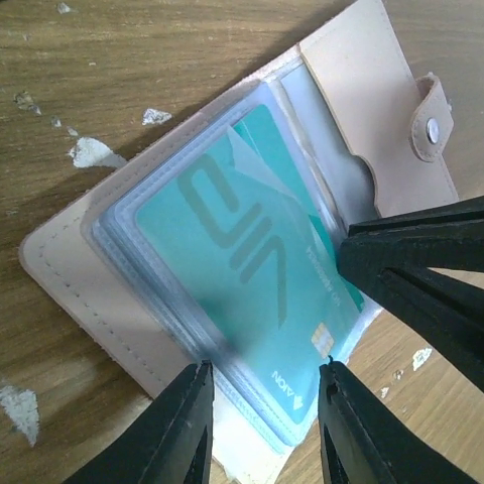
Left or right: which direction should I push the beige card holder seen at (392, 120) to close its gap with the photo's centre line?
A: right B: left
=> B: left
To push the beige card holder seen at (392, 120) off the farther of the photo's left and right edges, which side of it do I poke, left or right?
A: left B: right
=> B: right
